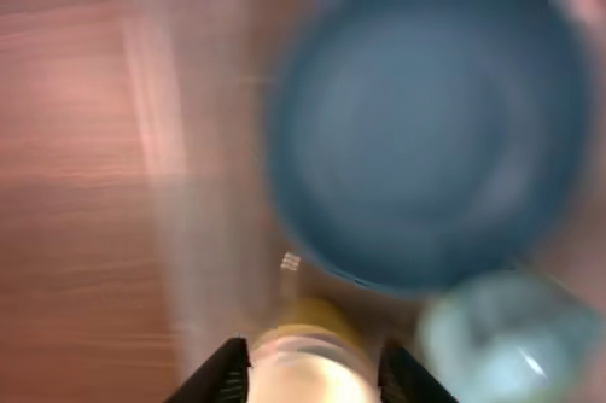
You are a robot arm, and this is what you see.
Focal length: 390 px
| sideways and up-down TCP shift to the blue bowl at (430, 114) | 8.8 cm right, then 1.1 cm up |
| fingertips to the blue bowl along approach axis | 23.9 cm |
